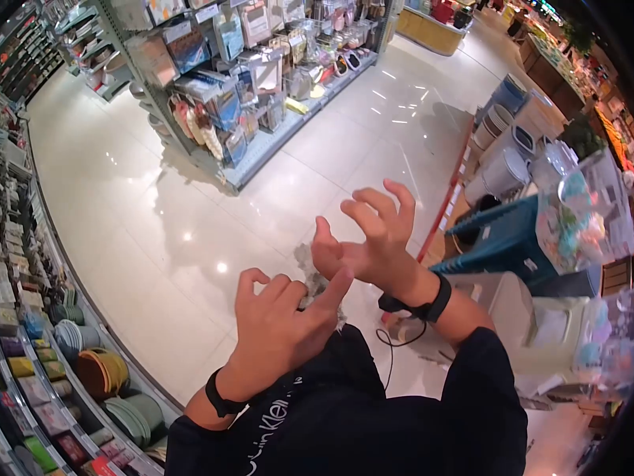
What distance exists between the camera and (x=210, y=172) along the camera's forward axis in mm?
1498

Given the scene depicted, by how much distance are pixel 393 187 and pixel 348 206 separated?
5.7 cm

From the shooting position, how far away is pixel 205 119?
0.98 metres

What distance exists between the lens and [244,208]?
173.1cm

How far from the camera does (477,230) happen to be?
1113 mm

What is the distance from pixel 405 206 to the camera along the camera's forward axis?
222 millimetres

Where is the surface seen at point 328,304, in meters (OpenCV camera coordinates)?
(0.009, 0.050, 0.179)

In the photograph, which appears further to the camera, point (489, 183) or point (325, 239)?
point (489, 183)

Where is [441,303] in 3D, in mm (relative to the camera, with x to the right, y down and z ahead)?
(164, 84, 280)

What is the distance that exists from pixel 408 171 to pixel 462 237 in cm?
507.3

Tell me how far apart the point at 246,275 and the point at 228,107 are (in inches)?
41.53

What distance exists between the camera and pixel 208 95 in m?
0.80

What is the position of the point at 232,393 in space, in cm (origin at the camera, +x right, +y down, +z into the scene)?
(-9.0, 17.5, 22.2)

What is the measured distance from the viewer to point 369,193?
222mm

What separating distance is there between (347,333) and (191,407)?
0.59 m

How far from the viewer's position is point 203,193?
1.62 meters

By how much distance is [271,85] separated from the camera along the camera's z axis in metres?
1.13

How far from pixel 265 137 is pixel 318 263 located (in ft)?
5.02

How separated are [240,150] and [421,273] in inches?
53.01
